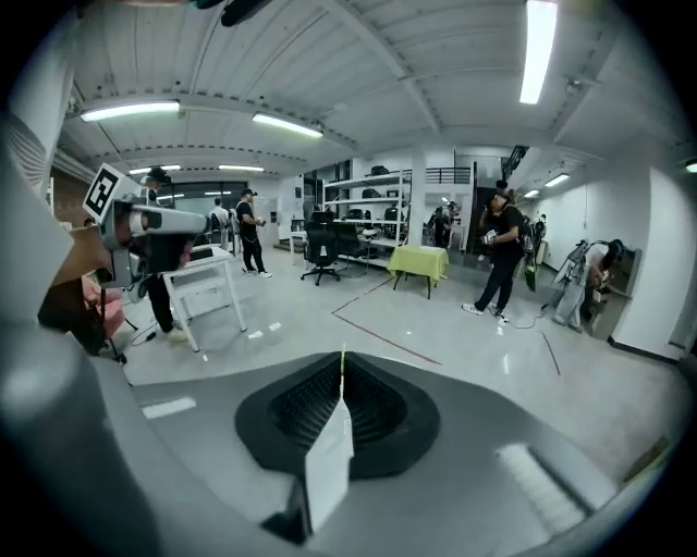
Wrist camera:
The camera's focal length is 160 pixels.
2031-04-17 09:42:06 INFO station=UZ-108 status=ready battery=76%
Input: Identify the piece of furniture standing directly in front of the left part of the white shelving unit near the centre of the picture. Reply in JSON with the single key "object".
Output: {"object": "office chair"}
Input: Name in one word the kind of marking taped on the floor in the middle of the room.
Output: Lines
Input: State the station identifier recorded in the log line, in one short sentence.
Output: The station identifier is UZ-108.
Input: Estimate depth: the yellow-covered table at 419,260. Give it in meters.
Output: It's 2.03m away.
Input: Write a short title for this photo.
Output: Fisheye View of a Busy Workspace
